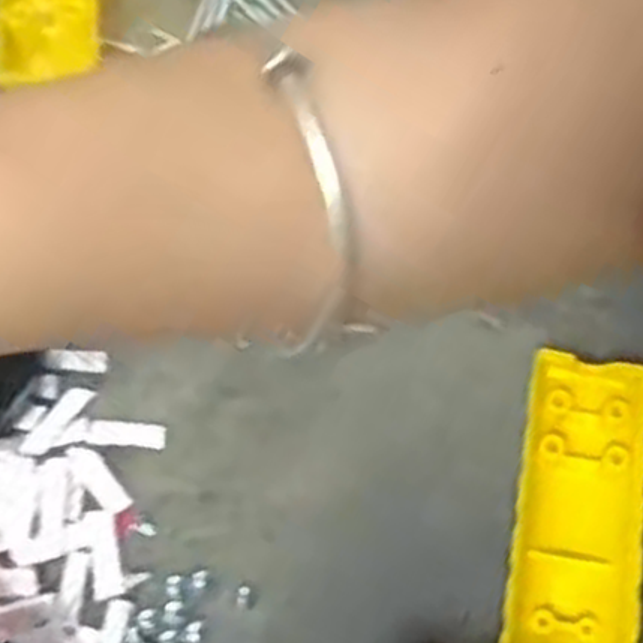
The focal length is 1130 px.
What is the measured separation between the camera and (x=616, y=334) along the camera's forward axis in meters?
0.338

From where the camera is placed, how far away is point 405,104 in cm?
21.4

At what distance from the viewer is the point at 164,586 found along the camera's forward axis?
0.314 meters

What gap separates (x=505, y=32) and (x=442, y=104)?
0.019m

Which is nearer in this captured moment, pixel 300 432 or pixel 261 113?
pixel 261 113

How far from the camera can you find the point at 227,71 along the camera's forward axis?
0.215m

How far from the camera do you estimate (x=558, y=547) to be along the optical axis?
0.973ft

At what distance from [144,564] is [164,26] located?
185 mm

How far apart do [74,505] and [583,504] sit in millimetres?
138

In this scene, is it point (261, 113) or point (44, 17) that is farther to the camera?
point (44, 17)

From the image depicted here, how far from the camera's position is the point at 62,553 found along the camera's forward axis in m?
0.318

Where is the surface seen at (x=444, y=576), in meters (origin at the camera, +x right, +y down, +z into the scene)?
(0.034, 0.069, 0.316)

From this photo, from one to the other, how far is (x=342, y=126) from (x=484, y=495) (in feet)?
0.489

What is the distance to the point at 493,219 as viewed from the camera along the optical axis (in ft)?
0.716

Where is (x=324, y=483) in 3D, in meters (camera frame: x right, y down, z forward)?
(0.001, 0.045, 0.328)

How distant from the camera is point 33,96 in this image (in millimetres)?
210

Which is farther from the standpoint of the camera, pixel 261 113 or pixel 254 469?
pixel 254 469

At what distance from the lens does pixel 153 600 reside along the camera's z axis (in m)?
0.313

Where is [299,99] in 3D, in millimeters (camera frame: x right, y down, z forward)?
(-4, -42, 211)

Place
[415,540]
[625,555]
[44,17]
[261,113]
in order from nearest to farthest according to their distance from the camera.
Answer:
1. [261,113]
2. [625,555]
3. [415,540]
4. [44,17]

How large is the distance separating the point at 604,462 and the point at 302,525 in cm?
8.5

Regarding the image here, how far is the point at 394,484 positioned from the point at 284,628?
4.9 centimetres

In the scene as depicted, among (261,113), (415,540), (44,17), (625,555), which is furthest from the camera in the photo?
(44,17)
